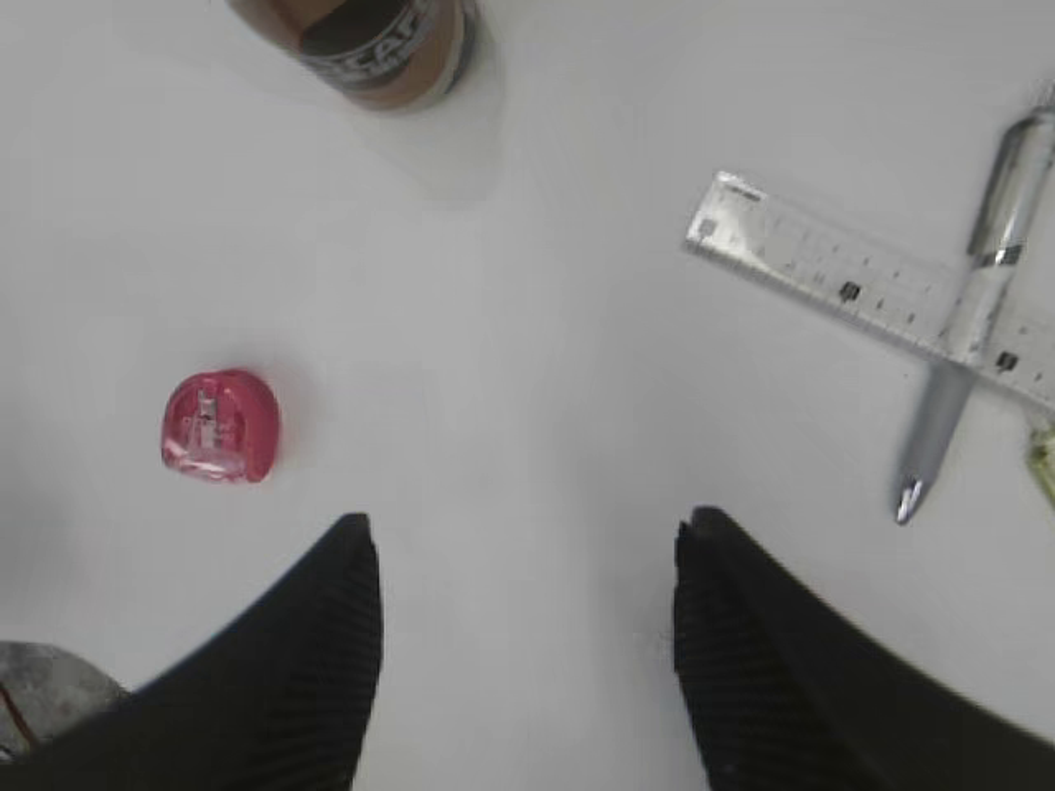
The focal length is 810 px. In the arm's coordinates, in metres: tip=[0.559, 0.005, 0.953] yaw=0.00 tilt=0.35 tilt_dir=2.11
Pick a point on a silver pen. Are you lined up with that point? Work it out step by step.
Silver pen: at (971, 315)
Where the gripper would land: (601, 378)
Error right in the image: about 0.114 m
Error up in the image: about 0.023 m
Image right, in the arm's axes = (cos(yaw), sin(yaw)) = (cos(0.00), sin(0.00)) = (1.000, 0.000)
Image up, in the arm's axes = (-sin(yaw), cos(yaw)) = (0.000, 1.000)
Move = error right * image right + error up * image up = 0.114 * (1.000, 0.000) + 0.023 * (0.000, 1.000) = (0.114, 0.023) m
New position = tip + move = (0.559, 0.005) + (0.114, 0.023) = (0.673, 0.028) m
Length of the move = sqrt(0.114^2 + 0.023^2) = 0.116 m
Lined up (within 0.02 m)? 0.116 >= 0.02, so no
